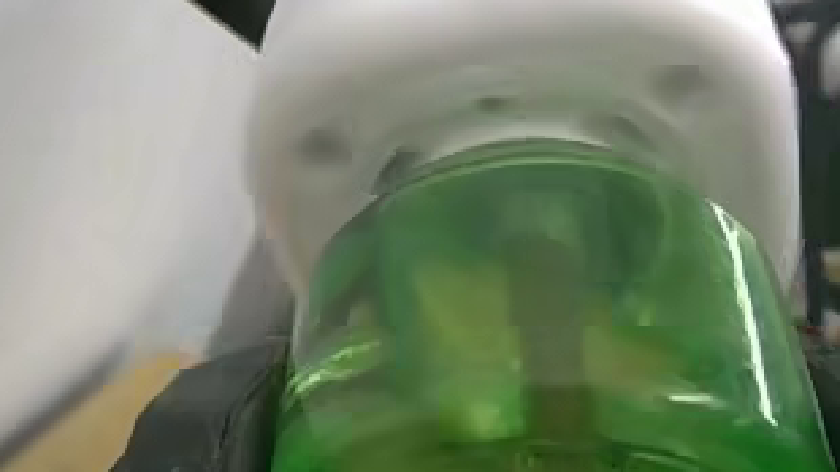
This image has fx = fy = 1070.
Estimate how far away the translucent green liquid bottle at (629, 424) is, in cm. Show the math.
Actual size ≈ 3.7 cm
Endpoints: (283, 424), (819, 424)
Size in the image = 819 − 283 = 536 px
Depth = focal length × actual size ÷ size in the image = 1070 × 3.7 ÷ 536 = 7.4 cm
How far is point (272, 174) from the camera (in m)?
0.098
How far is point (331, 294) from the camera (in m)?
0.082
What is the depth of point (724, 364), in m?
0.071
